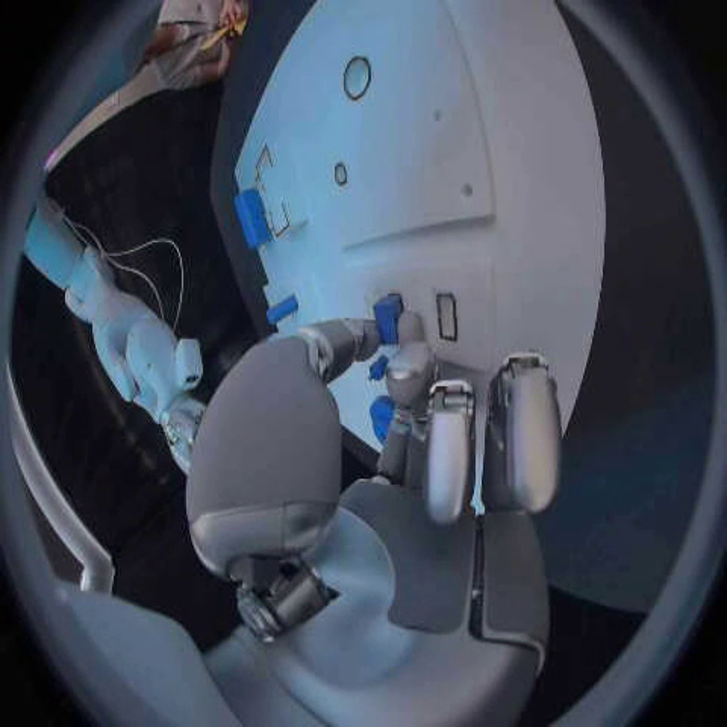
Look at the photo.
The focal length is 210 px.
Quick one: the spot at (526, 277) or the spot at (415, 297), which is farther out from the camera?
That's the spot at (415, 297).

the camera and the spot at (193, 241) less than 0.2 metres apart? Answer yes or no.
No

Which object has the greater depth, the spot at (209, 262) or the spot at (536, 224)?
That's the spot at (209, 262).

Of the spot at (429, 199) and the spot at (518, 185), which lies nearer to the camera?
The spot at (518, 185).

